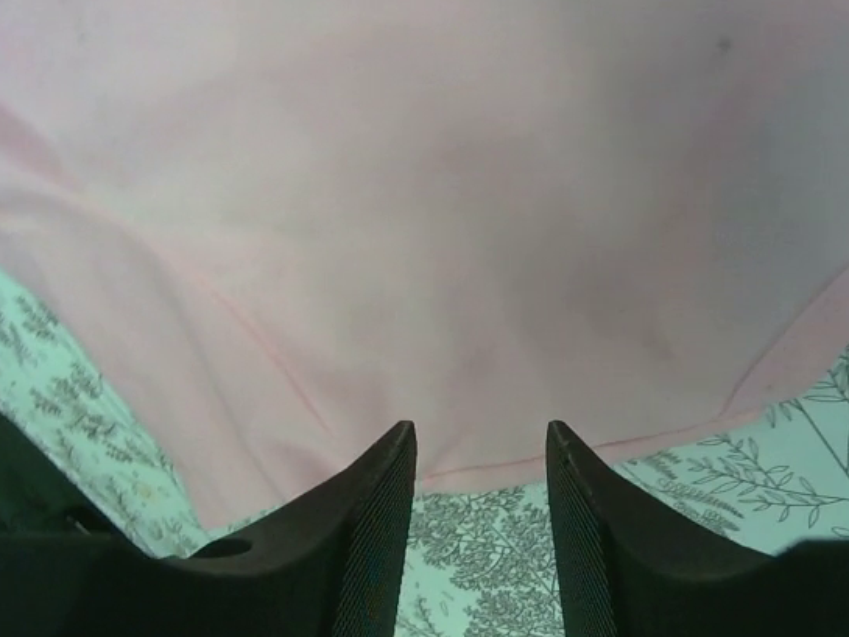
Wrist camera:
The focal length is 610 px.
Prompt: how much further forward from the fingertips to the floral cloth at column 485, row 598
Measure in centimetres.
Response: 0.5 centimeters from the fingertips.

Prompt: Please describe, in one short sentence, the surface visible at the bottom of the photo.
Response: The surface is pale and bears a printed pattern of leaves and plants in dark lines.

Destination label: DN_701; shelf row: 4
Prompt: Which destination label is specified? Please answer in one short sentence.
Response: The specified destination label is DN_701.

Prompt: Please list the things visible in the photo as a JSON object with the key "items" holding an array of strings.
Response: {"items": ["pink cloth", "pale surface with a botanical print", "two black gripper fingers"]}

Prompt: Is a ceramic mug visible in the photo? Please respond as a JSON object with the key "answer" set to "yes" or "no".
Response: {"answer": "no"}

